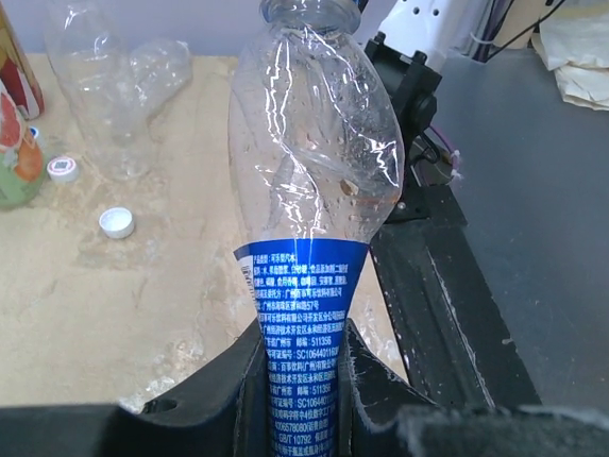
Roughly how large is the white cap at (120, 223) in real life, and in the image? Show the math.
Actual span ≈ 3.4 cm
Opposite edges: (99, 223), (134, 223)
Span in the image = 134 - 99 = 35 px
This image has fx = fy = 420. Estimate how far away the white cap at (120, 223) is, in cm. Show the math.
Distance from the camera = focal length · actual span / span in the image = 420 · 3.4 / 35 = 40.8 cm
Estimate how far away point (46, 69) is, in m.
0.57
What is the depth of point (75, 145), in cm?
49.1
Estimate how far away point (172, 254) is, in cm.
41.9
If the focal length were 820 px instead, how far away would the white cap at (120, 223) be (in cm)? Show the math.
Distance from the camera = focal length · actual span / span in the image = 820 · 3.4 / 35 = 79.7 cm
